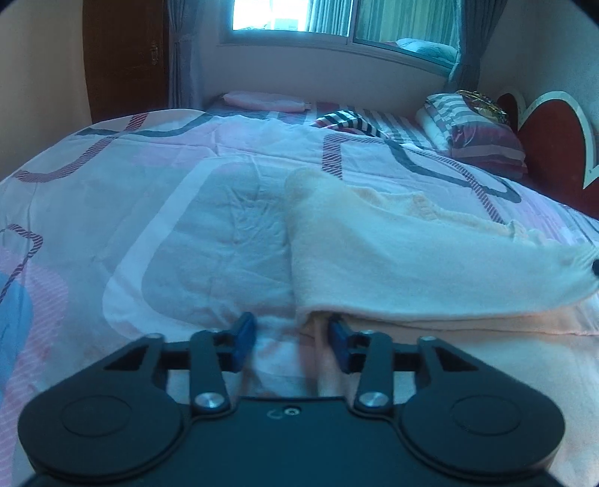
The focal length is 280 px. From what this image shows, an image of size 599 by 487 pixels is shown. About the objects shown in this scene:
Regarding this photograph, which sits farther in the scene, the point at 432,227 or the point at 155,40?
the point at 155,40

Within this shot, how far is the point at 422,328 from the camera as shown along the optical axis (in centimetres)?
15.9

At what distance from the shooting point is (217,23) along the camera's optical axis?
1325 mm

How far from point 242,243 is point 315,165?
17.0cm

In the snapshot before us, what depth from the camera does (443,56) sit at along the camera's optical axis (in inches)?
60.95

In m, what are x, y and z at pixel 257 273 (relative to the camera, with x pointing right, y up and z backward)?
(-0.025, -0.013, -0.195)

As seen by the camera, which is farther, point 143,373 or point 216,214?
point 216,214

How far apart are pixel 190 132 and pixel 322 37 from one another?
5.391 feet

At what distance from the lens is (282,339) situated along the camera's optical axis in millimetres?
155

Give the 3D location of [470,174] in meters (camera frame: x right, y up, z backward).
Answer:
(0.300, 0.138, -0.392)

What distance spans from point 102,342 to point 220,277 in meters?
0.093

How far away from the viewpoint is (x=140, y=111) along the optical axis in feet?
5.559

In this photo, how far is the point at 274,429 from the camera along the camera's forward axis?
52mm

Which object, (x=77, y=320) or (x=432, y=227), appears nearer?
(x=77, y=320)

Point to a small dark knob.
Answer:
(595, 267)

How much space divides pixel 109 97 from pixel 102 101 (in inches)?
4.11

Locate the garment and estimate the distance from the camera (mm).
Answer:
(412, 262), 194 mm

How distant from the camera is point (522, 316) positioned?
0.540 ft

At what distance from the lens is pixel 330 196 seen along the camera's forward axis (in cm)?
23.0
